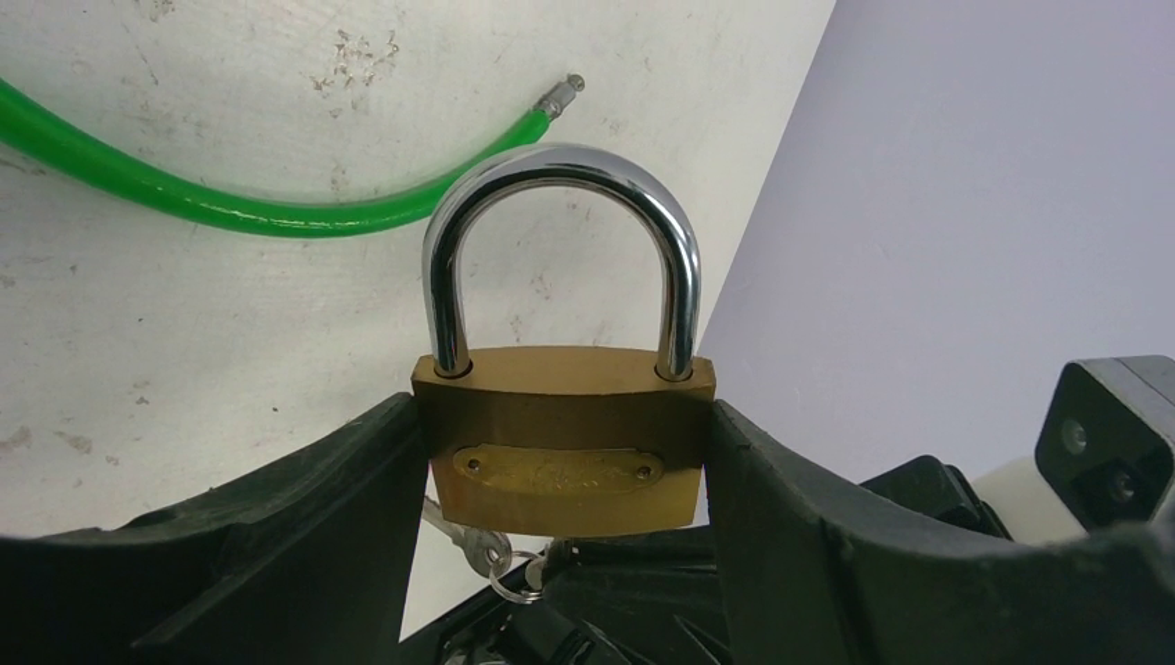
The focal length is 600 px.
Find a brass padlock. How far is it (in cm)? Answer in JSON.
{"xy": [564, 426], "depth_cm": 12.7}
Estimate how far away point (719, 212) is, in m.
0.572
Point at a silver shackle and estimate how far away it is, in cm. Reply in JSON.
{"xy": [532, 166], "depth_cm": 10.7}
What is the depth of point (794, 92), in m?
0.605
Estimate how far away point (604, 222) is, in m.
0.402
